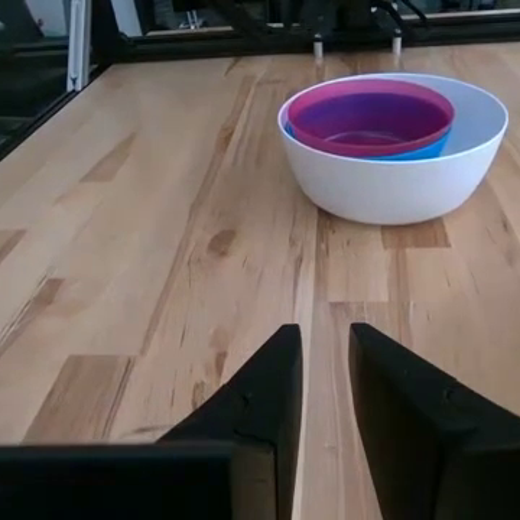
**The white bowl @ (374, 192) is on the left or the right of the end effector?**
right

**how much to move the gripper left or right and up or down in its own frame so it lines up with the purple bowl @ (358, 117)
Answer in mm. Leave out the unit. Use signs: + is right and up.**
+55, +31

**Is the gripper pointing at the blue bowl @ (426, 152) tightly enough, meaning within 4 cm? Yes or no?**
no

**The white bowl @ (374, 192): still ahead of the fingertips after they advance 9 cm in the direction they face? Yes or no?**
yes

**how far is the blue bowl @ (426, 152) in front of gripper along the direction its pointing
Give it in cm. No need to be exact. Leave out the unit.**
22

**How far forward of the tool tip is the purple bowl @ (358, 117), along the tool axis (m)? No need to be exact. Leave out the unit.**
0.32

